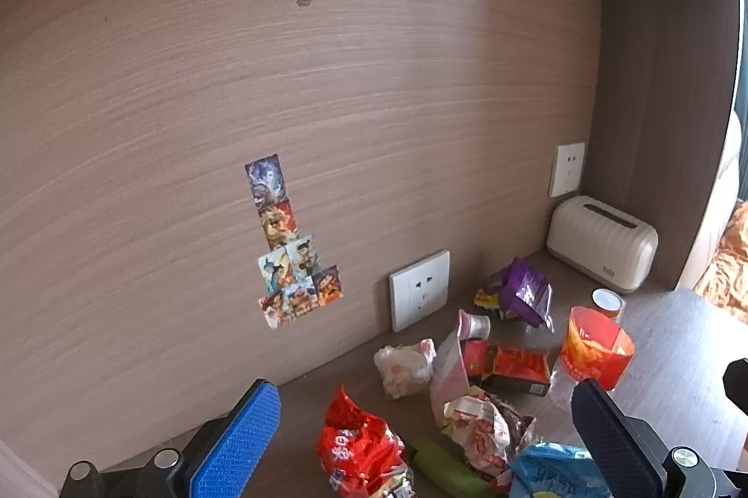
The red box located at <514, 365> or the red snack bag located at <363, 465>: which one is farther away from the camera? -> the red box
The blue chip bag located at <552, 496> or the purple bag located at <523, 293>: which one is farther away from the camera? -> the purple bag
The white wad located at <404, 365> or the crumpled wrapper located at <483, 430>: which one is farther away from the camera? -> the white wad
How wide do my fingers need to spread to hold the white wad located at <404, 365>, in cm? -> approx. 5.5 centimetres
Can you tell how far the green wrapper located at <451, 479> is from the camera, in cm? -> approx. 26.6 centimetres
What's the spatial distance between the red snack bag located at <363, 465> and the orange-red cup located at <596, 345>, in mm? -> approx. 221 millimetres
